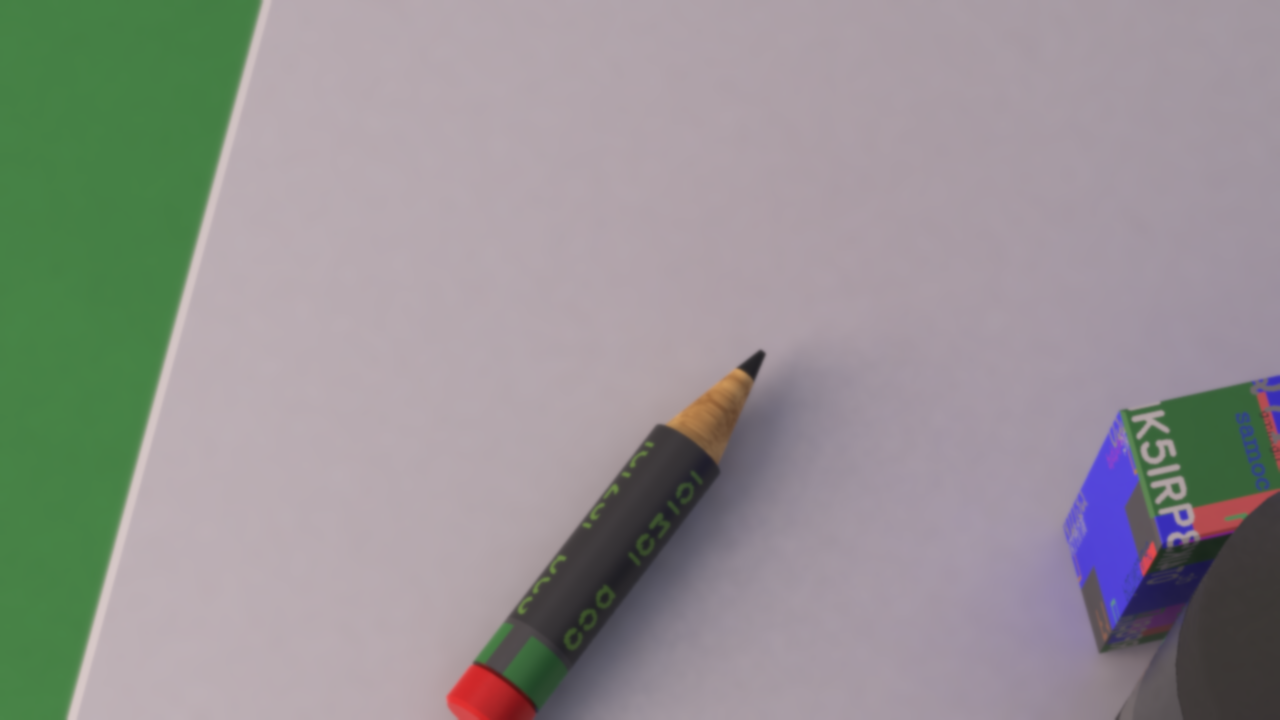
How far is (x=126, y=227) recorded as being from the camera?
1701 millimetres

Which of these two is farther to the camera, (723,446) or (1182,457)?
(723,446)

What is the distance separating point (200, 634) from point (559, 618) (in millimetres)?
70

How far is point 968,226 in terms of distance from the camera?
0.871 metres

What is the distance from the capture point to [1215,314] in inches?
34.14

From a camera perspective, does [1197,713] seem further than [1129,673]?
No

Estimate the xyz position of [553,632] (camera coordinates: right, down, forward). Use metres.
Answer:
(-0.016, 0.052, 0.825)

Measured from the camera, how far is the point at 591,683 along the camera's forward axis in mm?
838

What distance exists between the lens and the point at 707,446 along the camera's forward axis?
84.0 centimetres

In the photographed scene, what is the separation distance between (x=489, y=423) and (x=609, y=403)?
0.079 feet

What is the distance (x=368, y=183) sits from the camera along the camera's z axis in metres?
0.868

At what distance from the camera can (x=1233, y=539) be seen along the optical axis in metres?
0.706

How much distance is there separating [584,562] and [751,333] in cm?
6.3

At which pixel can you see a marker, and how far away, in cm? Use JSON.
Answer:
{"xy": [603, 558], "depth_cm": 83.0}

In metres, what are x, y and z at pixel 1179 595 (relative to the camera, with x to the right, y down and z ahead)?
(0.101, 0.044, 0.812)

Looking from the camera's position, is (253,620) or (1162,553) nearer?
(1162,553)

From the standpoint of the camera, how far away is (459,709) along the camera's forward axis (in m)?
0.824

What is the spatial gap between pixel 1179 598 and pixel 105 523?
90.2 cm
